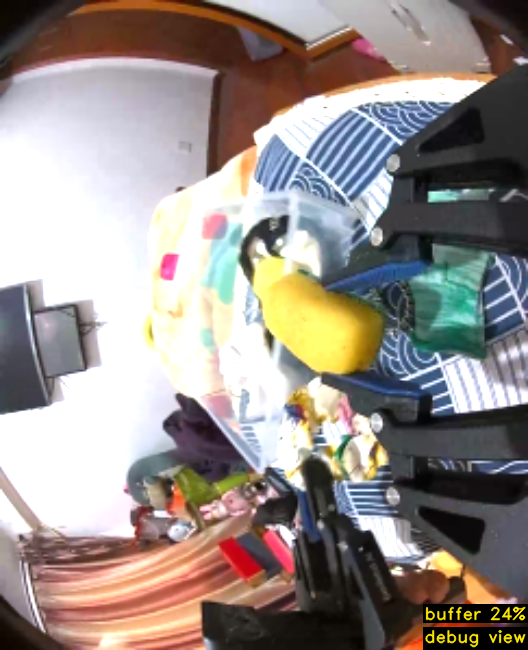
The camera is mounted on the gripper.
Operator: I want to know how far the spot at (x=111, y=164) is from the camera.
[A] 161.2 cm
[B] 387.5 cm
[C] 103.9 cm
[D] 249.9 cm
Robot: [C] 103.9 cm
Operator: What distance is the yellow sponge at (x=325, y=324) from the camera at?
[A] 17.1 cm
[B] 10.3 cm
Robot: [B] 10.3 cm
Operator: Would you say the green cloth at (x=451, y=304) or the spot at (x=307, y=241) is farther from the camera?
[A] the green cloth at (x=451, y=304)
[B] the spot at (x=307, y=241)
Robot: [B] the spot at (x=307, y=241)
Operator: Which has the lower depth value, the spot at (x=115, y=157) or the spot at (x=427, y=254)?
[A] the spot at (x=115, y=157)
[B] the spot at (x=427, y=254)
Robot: [B] the spot at (x=427, y=254)
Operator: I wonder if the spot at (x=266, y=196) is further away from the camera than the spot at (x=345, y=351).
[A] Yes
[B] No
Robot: [A] Yes
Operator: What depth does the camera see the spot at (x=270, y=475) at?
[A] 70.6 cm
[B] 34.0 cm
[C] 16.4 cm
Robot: [A] 70.6 cm
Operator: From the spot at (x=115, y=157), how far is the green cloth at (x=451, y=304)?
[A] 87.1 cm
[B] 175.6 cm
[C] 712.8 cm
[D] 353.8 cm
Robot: [B] 175.6 cm
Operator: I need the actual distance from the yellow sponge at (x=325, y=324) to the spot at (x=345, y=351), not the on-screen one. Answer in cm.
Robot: 1.5 cm.
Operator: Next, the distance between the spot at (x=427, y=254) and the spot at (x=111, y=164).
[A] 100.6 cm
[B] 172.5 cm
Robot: [B] 172.5 cm
